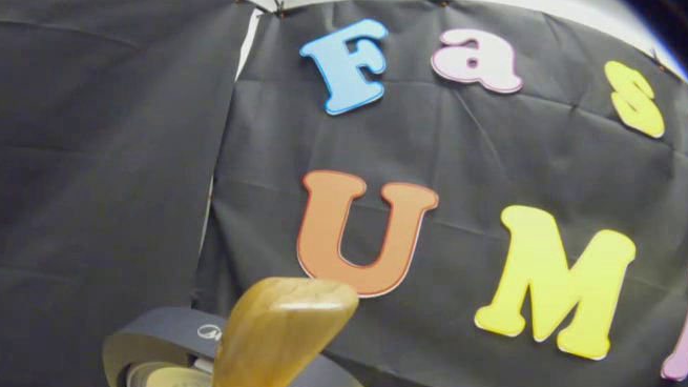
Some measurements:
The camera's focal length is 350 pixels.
**Which has the larger depth value, the spot at pixel (286, 357) or the spot at pixel (168, 106)? Answer in a sentence.**
The farther one is the spot at pixel (168, 106).

**Verify: the spot at pixel (157, 271) has smaller depth from the camera than the spot at pixel (300, 70). Return a boolean.**
True

**How do the spot at pixel (415, 165) and the spot at pixel (289, 350) compare, which is closer to the camera? Tell me briefly.**
Closer: the spot at pixel (289, 350)

**I'm wondering how far the spot at pixel (415, 165) is from the spot at pixel (286, 357). In cm, please. Answer in a sentence.**
I get 73.5 cm.

